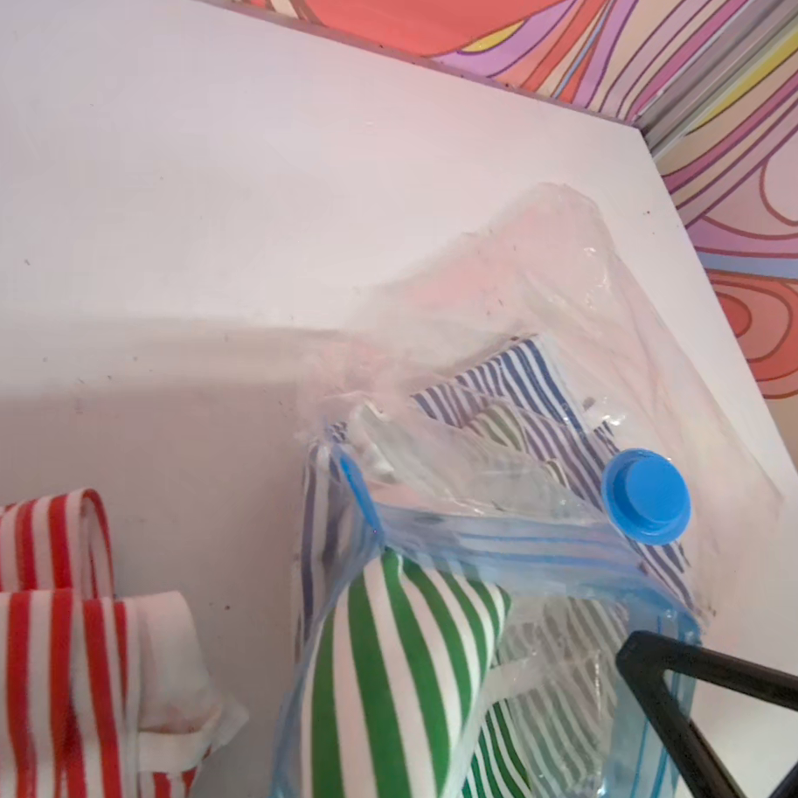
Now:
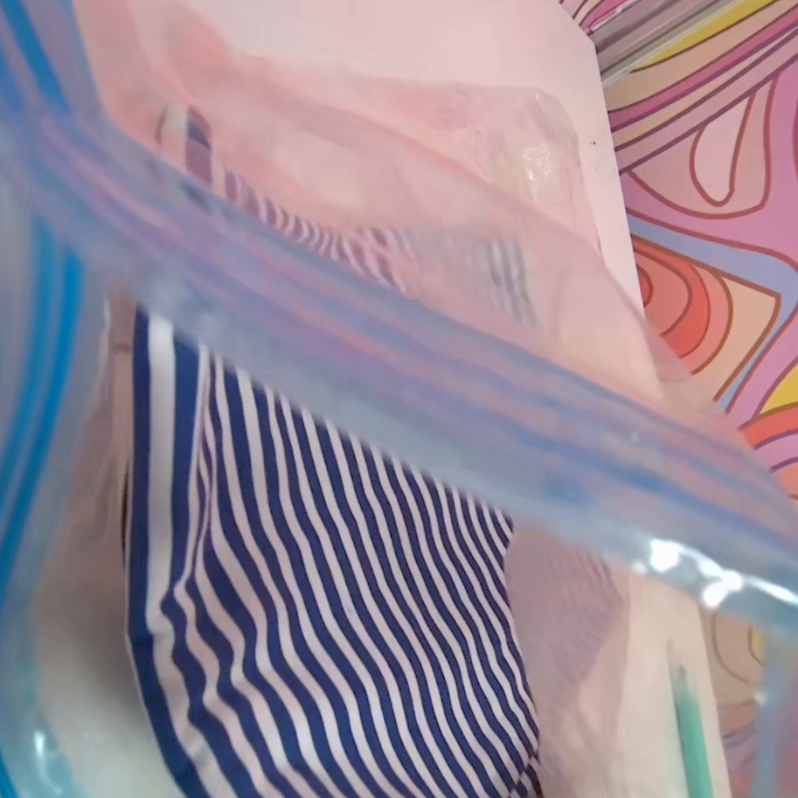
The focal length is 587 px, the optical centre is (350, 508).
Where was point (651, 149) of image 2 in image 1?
[719, 194]
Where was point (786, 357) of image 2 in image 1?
out of view
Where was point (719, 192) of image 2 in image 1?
[797, 212]
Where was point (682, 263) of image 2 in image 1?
[775, 284]
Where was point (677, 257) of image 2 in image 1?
[769, 280]
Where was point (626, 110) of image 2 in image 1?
[684, 170]
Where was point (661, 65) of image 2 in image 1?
[712, 121]
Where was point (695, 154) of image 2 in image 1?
[764, 185]
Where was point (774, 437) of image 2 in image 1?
out of view
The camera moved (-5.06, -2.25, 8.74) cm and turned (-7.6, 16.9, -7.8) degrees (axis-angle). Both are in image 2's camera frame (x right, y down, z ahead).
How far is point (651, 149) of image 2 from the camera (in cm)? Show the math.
Same point in image 1: (719, 194)
Lens distortion: small, but non-square pixels can throw off triangulation
Estimated depth ≈ 55.7 cm
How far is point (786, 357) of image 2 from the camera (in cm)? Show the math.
Same point in image 1: out of view, so can't triangulate
Estimated depth ≈ 51.0 cm
